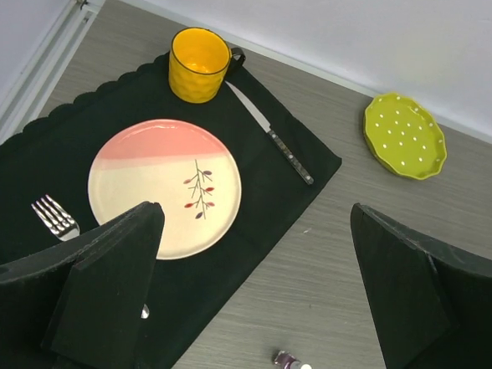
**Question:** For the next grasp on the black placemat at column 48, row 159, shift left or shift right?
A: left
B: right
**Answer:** A

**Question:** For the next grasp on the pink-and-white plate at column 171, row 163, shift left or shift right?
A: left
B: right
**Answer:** A

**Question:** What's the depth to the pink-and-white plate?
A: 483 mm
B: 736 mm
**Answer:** A

